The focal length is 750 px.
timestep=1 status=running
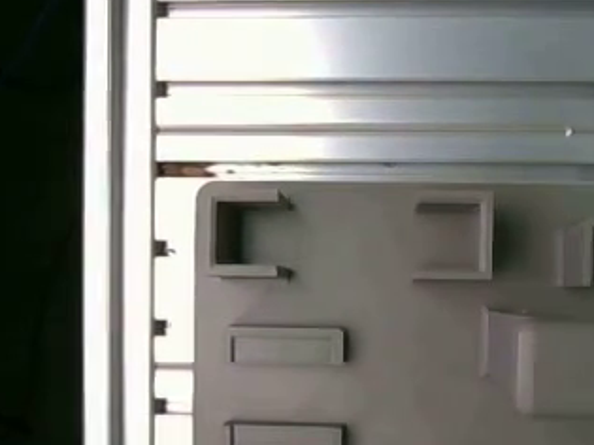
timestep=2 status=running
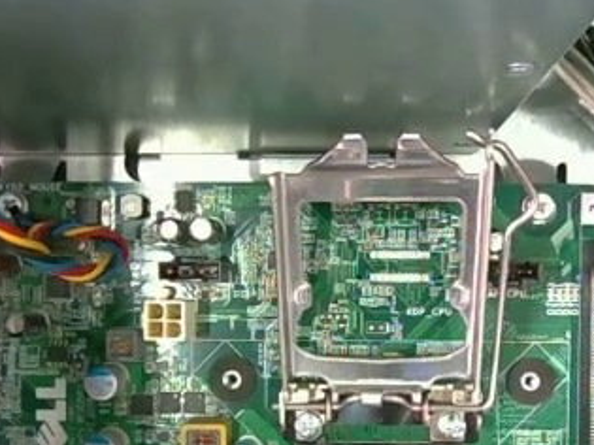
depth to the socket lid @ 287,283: 172 mm
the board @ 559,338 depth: 181 mm
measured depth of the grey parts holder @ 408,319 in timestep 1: 358 mm
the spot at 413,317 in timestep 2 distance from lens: 184 mm
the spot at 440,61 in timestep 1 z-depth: 375 mm
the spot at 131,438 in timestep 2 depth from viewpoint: 188 mm
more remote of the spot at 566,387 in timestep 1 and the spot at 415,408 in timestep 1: the spot at 415,408 in timestep 1
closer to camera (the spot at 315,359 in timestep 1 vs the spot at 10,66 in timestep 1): the spot at 315,359 in timestep 1
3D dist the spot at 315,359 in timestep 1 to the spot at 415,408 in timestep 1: 55 mm
